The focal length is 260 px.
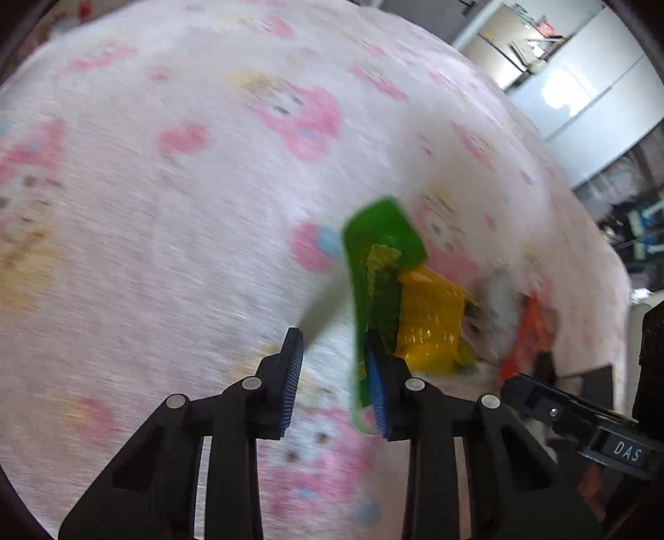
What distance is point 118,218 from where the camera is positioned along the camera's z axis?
87 millimetres

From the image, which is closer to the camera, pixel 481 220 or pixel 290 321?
pixel 290 321

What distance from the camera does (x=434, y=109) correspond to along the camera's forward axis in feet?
0.846

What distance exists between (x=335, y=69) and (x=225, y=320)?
24.8 centimetres

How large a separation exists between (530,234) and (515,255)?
76 millimetres

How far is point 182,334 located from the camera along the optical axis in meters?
0.091

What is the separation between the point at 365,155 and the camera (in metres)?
0.159

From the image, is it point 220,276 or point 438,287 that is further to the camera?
point 438,287

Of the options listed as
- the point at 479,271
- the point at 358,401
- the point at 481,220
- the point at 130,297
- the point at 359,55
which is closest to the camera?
the point at 130,297

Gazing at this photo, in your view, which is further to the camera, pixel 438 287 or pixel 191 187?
pixel 438 287

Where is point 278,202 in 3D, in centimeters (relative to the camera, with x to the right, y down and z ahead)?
(-2.5, -3.5, 11.9)

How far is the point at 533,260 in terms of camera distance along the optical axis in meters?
0.243

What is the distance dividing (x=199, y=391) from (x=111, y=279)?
0.063 meters

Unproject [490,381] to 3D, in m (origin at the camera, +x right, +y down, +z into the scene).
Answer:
(0.122, 0.083, 0.155)

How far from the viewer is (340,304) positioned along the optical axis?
121 millimetres

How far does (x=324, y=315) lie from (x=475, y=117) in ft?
1.342

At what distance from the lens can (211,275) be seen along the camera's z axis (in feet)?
0.326

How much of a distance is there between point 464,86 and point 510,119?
115 mm

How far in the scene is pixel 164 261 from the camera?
0.095 meters

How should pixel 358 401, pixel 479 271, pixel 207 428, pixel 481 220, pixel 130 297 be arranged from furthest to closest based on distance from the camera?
1. pixel 481 220
2. pixel 479 271
3. pixel 358 401
4. pixel 130 297
5. pixel 207 428

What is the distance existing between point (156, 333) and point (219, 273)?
38mm

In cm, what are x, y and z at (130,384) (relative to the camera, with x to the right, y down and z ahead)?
(-8.2, 4.6, 7.3)

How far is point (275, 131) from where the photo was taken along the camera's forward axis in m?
0.132
